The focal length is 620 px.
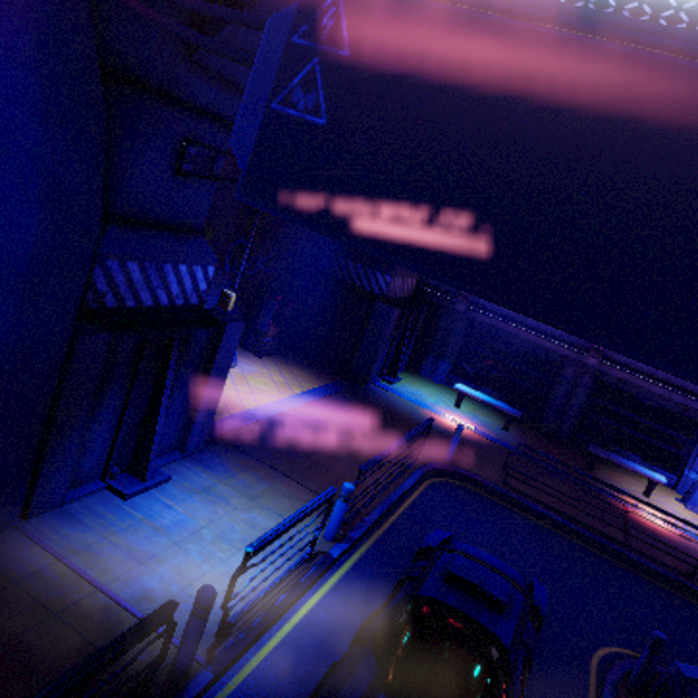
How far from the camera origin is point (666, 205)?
1.56 metres

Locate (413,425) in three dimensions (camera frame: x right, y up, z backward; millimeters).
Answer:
(1947, -2207, -18530)

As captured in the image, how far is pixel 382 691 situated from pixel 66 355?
18.5 ft

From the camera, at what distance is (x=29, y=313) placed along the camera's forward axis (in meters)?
7.33

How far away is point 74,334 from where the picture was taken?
825 centimetres

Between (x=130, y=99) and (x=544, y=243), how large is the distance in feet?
28.2

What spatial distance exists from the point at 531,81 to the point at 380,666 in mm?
6785

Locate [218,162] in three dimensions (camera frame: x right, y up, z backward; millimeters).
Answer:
(-2016, 2920, -9473)

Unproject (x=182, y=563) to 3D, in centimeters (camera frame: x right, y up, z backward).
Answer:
(-238, -305, -914)

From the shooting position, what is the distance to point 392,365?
2218 centimetres

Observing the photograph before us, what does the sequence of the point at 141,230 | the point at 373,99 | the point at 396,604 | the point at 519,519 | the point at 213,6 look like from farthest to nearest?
1. the point at 519,519
2. the point at 141,230
3. the point at 396,604
4. the point at 213,6
5. the point at 373,99

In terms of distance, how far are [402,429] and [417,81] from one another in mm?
16406

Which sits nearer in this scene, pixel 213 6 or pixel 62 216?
pixel 213 6

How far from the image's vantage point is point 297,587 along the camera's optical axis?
956cm

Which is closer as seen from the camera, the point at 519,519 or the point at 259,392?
the point at 519,519

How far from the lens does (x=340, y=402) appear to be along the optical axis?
18202 mm

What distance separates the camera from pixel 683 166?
1.54 m

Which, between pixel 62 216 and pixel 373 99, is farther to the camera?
pixel 62 216

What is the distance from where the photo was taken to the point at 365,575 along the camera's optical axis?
1079 centimetres

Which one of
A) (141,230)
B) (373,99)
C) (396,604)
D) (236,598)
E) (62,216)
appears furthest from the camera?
(141,230)

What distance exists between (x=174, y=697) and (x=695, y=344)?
23.7 feet

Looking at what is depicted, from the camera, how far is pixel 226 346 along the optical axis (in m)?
11.6

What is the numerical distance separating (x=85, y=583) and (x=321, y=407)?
9491 millimetres
